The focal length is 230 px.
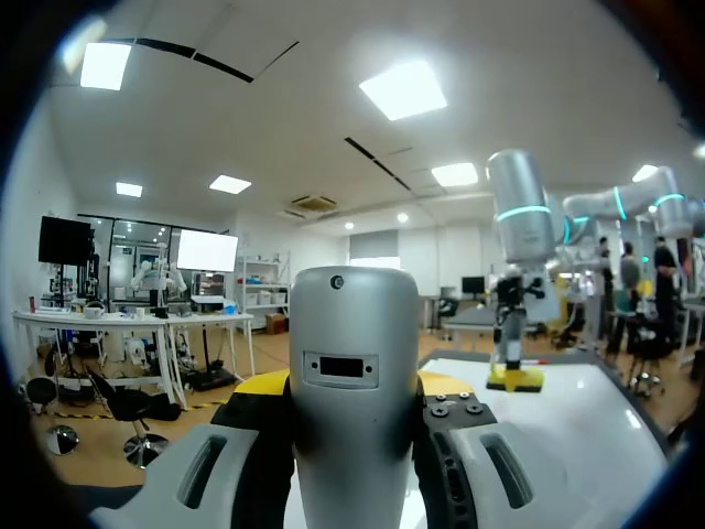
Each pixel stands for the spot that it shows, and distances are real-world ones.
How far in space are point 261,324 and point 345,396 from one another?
487.5cm

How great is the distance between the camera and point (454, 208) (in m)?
4.191

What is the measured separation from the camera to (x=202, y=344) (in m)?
2.951

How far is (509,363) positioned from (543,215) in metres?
0.235

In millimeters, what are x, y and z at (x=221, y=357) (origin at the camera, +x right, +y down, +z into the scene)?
(-1808, 1124, 2575)

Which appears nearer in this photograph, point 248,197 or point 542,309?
point 542,309

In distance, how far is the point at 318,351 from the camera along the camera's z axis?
0.069m

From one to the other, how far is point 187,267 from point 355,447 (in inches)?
87.53

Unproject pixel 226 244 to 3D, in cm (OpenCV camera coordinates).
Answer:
(-128.3, -28.1, 200.6)

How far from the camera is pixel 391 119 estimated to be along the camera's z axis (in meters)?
1.881

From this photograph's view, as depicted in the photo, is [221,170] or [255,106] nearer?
[255,106]

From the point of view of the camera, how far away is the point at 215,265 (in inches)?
75.38

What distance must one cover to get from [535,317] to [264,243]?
5.122 m

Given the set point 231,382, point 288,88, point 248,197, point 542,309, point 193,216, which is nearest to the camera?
point 542,309

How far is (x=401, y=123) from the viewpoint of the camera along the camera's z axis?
205.7 cm

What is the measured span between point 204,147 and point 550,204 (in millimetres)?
3183

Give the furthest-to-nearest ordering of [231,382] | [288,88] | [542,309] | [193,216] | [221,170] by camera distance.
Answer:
[193,216], [221,170], [231,382], [288,88], [542,309]

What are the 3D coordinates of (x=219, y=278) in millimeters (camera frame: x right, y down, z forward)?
(-1331, 51, 1966)

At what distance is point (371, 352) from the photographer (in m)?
0.068

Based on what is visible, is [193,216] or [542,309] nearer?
[542,309]

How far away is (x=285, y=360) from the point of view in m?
2.817

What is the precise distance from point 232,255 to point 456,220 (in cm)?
434.9

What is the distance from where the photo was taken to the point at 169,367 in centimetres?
144.6
